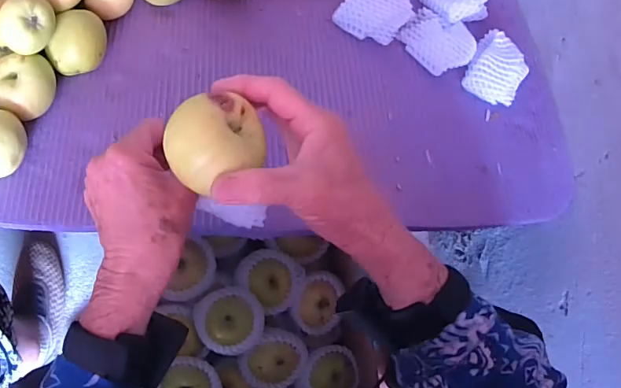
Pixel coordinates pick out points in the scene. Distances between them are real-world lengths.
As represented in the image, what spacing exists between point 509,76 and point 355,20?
0.634 feet

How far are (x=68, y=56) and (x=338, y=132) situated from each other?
274 millimetres

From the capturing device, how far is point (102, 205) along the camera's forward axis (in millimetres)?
295

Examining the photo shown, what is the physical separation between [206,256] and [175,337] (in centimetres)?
24.2

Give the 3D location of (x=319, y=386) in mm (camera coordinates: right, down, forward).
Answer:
(20, 246, 588)

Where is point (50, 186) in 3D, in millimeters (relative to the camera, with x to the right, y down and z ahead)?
(-234, 0, 397)

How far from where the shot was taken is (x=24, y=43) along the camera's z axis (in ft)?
1.159

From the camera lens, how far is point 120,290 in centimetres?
28.6

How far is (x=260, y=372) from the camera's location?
581 mm

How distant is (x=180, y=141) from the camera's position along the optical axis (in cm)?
28.1

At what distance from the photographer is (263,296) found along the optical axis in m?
0.619

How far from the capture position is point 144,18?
18.62 inches

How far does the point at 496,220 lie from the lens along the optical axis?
1.600 ft

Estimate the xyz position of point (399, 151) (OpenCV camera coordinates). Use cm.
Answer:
(9.0, -4.0, 48.1)

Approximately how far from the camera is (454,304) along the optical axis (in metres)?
0.314

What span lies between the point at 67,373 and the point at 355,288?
8.49 inches
